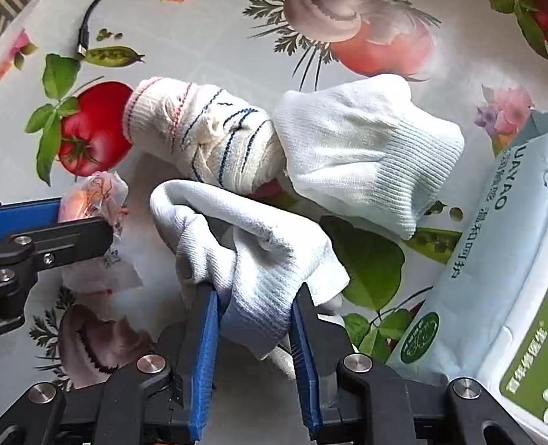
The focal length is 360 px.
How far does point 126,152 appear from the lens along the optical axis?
200 millimetres

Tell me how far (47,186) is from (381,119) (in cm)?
20.5

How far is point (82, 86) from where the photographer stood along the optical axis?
21.5cm

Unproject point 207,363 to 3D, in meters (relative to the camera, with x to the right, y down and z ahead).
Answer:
(-0.017, 0.036, 0.087)

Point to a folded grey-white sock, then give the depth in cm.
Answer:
(250, 253), 12.4 cm

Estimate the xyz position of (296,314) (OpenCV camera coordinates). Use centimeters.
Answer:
(0.7, 2.7, 10.5)

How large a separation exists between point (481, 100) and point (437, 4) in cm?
7.7

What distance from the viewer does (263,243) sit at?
0.411 feet

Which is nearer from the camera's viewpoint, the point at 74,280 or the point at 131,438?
the point at 131,438

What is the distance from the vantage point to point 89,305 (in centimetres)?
18.6

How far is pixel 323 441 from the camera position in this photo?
2.81 inches

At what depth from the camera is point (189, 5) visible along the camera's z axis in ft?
0.705

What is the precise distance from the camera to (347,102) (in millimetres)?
144

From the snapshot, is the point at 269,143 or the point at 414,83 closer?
the point at 269,143

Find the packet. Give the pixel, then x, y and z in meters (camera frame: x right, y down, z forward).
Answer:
(91, 198), at (-0.085, -0.010, 0.153)

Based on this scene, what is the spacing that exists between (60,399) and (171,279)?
0.395 ft

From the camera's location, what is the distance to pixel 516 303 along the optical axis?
10.1 centimetres

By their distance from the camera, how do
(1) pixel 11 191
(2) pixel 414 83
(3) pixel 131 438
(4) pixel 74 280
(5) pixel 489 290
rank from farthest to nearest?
(1) pixel 11 191
(2) pixel 414 83
(4) pixel 74 280
(5) pixel 489 290
(3) pixel 131 438

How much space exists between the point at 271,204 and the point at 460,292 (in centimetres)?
10.0
